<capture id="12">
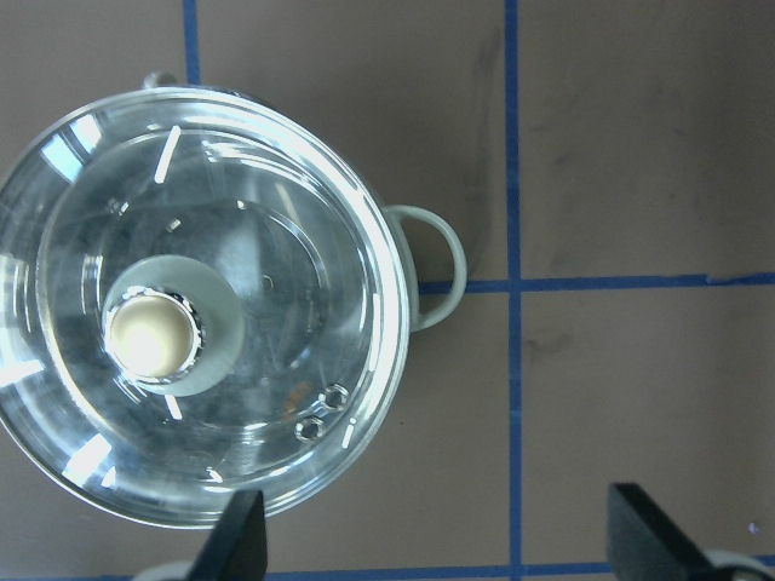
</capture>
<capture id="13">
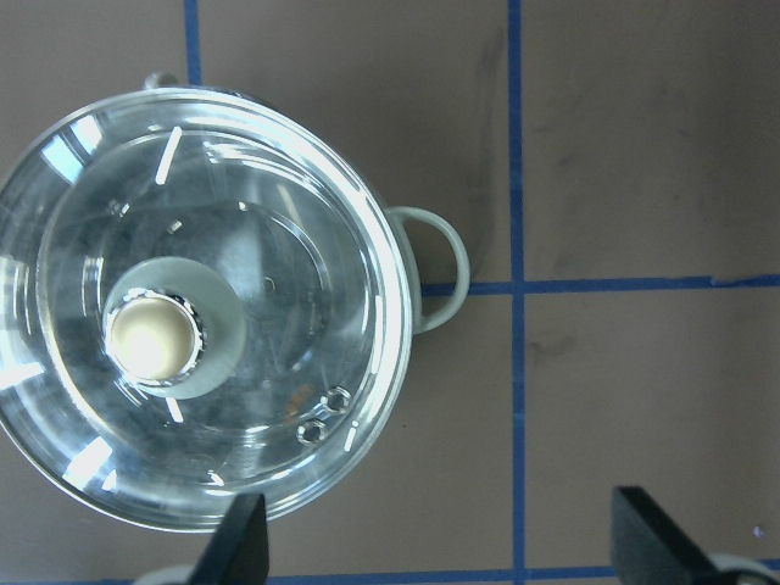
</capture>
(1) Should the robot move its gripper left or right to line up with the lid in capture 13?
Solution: left
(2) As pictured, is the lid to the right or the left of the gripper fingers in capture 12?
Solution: left
